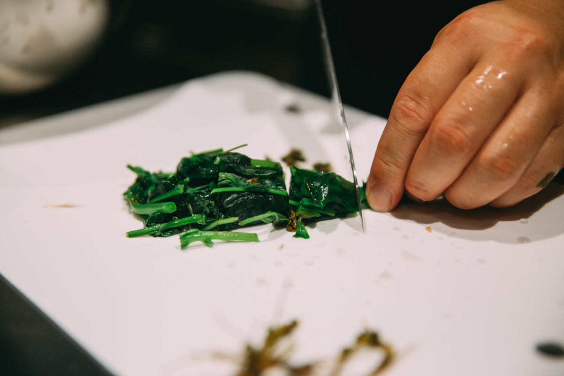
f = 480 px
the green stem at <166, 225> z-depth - 23 centimetres
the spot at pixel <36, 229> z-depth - 24 centimetres
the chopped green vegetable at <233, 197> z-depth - 24 centimetres
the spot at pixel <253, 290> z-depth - 20 centimetres
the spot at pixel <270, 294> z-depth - 20 centimetres
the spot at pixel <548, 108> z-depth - 21 centimetres
